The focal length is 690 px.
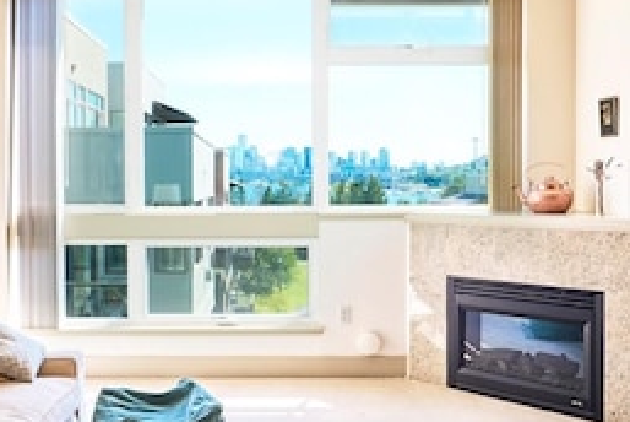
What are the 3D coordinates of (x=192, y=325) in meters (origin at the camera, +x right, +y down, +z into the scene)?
(-0.81, 0.73, 4.45)

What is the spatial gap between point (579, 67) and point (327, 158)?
1685 mm

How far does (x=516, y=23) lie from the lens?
445cm

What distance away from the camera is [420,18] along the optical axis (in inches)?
177

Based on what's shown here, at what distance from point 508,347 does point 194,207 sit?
2.09 meters

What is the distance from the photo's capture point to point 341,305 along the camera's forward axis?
4.46 m

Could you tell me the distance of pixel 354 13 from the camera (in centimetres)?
446

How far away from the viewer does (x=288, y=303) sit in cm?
453

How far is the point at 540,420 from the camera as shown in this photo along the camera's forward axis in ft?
12.3

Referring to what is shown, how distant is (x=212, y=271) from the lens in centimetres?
451

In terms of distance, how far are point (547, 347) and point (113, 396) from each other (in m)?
2.39

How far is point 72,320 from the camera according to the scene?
14.4 feet

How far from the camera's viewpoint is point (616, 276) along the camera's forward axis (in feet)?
12.0

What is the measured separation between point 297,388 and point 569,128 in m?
2.37

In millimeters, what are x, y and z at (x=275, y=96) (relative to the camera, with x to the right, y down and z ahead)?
(-272, -756, 4450)

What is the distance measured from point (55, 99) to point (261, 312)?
1.91 metres

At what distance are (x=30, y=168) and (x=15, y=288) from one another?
77 cm

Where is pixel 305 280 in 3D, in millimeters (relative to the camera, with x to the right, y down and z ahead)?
(-82, 445, 4526)
